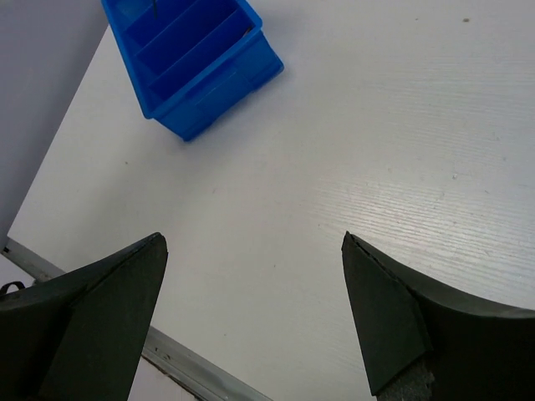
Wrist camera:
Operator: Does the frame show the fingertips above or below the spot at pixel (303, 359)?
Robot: In the frame, the fingertips are above the spot at pixel (303, 359).
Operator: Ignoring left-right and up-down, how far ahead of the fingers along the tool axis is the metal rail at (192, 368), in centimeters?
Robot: Estimated 1.6 centimeters.
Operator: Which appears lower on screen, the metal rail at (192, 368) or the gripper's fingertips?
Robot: The metal rail at (192, 368) is lower in the 2D image.
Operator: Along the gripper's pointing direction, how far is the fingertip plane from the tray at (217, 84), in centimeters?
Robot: About 32.0 centimeters along the axis.
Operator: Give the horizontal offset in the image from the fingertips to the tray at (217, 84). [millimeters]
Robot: 63 millimeters left, more or less.
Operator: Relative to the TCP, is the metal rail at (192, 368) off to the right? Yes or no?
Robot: no
